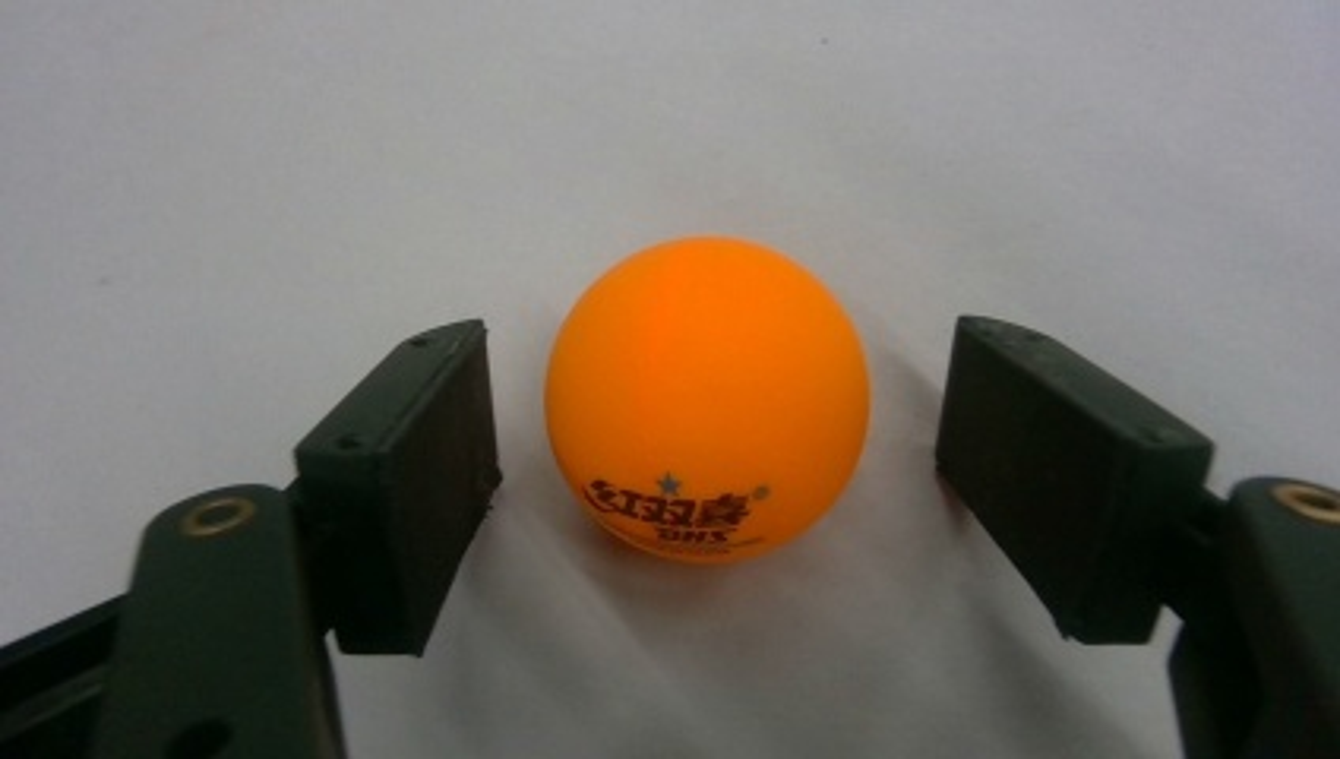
viewer distance to the ball - 7 cm
the ball width (real) - 4 cm
